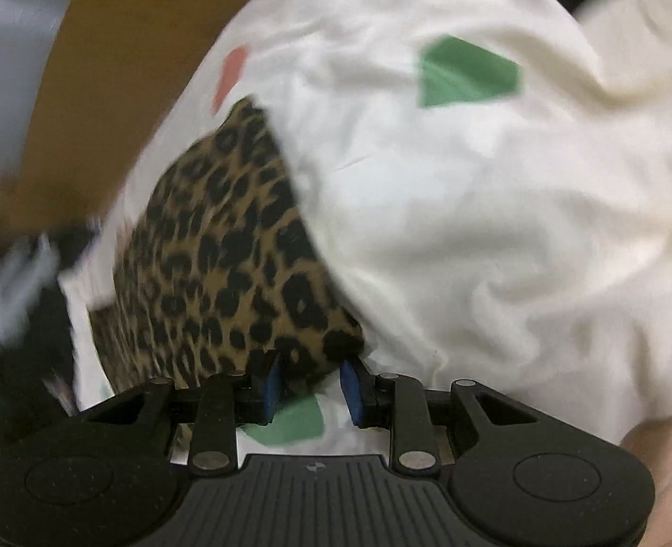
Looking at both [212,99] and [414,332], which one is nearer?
[414,332]

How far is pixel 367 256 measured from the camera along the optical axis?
0.15 metres

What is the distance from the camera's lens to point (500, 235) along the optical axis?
0.380 feet

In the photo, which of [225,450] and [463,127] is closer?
[225,450]

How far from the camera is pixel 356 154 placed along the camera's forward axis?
16.8cm

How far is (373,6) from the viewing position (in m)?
0.17

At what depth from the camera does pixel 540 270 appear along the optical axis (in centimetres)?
10.4

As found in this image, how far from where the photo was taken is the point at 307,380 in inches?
6.10

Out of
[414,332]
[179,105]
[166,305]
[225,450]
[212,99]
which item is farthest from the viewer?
[179,105]

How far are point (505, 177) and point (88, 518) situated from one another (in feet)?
0.49

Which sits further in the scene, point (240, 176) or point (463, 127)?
point (240, 176)

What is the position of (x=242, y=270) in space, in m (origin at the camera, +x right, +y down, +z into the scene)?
(-0.047, -0.002, 0.177)

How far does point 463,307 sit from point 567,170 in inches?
2.48

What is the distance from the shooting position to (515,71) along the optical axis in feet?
0.38

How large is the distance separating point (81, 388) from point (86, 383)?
4.1cm

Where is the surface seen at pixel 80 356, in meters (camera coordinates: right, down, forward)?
(-0.435, 0.141, 0.480)

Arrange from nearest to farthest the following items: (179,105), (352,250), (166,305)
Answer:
(352,250), (166,305), (179,105)

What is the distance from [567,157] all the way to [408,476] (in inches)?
4.45

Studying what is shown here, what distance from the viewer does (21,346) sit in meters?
0.48

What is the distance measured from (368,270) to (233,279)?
7.3 cm

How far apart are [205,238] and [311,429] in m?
0.12

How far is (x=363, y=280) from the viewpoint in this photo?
0.15 metres

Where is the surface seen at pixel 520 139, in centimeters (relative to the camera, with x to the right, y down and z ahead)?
(7.0, -5.1, 11.5)
